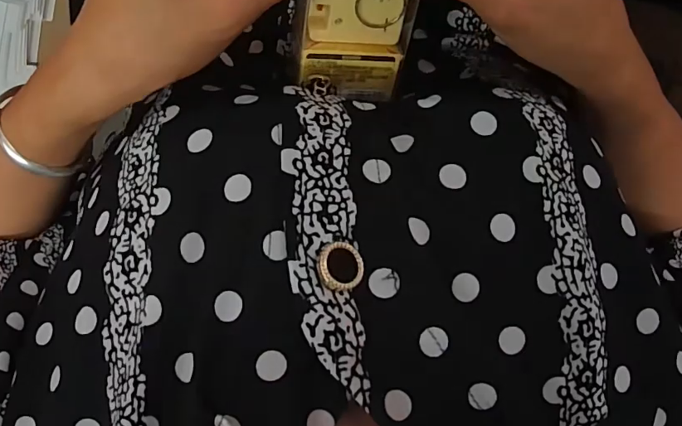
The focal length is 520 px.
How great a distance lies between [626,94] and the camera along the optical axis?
0.693ft

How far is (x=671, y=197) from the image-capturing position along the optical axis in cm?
26.8

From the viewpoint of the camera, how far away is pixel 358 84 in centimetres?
24.4

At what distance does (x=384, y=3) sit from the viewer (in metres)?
0.217

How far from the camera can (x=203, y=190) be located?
188mm

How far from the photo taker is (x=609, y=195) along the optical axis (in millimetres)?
201
